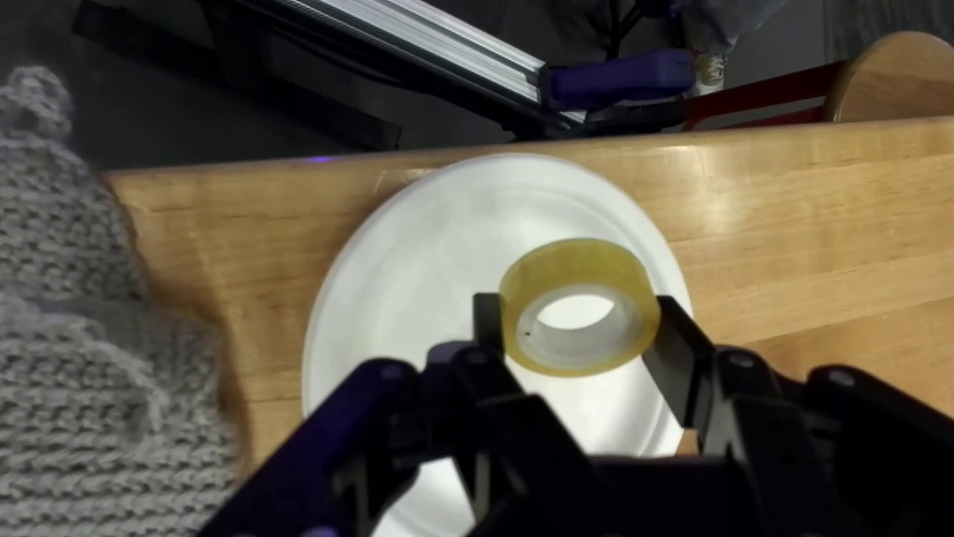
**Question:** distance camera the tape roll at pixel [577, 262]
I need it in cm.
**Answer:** I'd estimate 15 cm.

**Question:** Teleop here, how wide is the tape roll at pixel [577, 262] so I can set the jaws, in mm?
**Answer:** Just about 44 mm.

